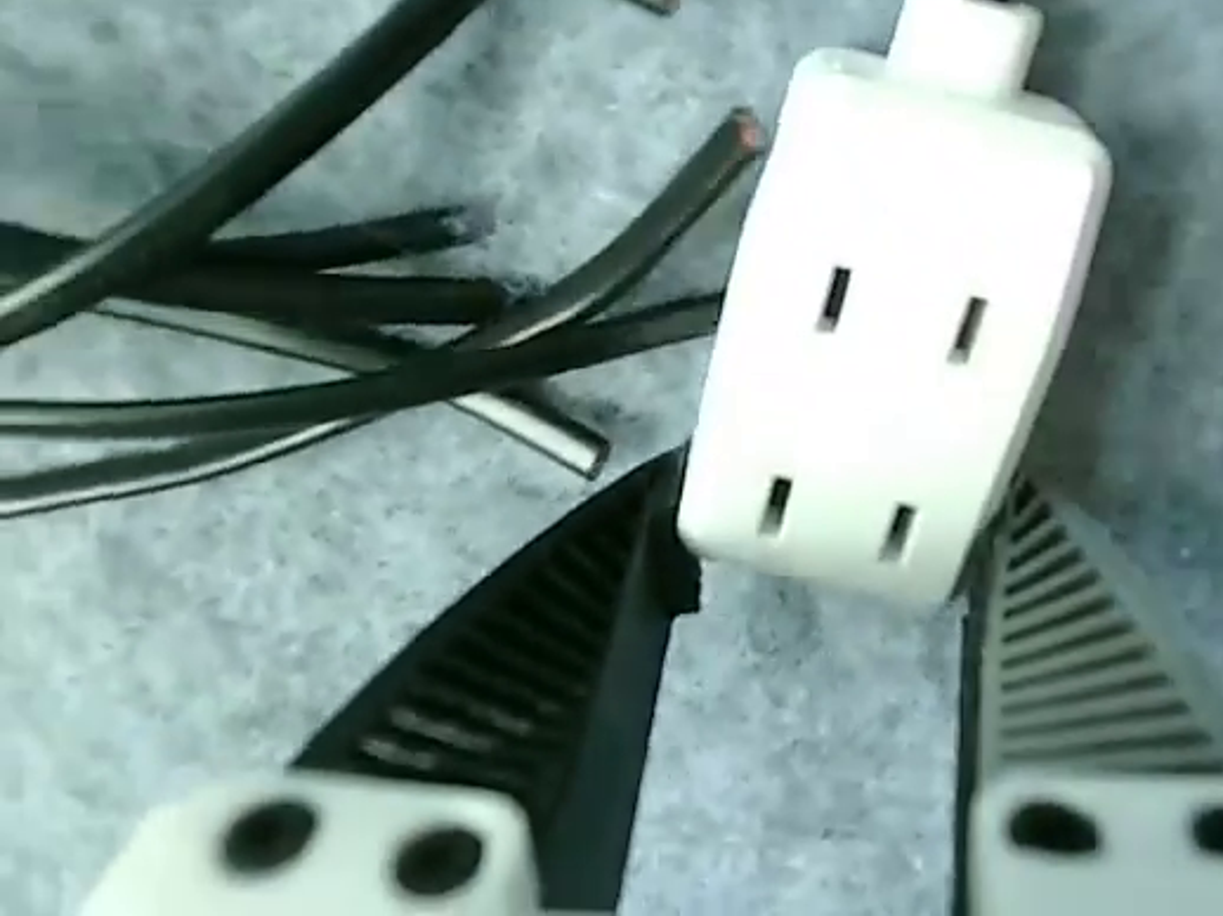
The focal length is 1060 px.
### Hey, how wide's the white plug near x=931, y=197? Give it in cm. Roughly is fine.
3 cm.

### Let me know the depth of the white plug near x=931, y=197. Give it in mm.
93 mm.

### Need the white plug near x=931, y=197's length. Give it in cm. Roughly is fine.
6 cm.

